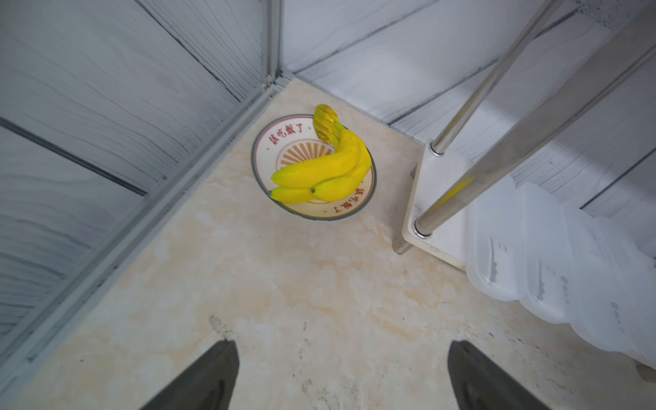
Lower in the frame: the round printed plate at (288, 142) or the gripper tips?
The gripper tips
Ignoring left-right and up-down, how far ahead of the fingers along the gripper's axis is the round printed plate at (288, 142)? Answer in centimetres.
Approx. 32.6 centimetres
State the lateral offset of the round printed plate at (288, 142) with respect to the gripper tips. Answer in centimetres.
Left 7.8 centimetres
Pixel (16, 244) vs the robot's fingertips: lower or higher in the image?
Higher
